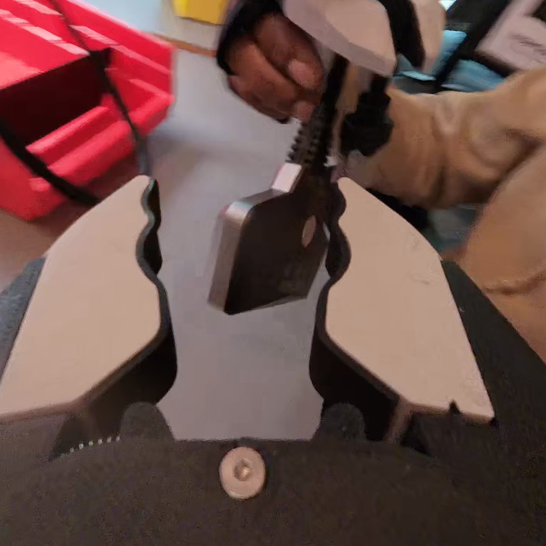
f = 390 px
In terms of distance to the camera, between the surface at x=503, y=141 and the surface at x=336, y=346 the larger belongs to the surface at x=503, y=141.
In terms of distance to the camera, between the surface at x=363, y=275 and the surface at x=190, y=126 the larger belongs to the surface at x=190, y=126.
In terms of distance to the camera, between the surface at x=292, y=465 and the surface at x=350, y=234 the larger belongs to the surface at x=350, y=234.
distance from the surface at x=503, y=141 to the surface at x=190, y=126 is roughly thirty-five centimetres
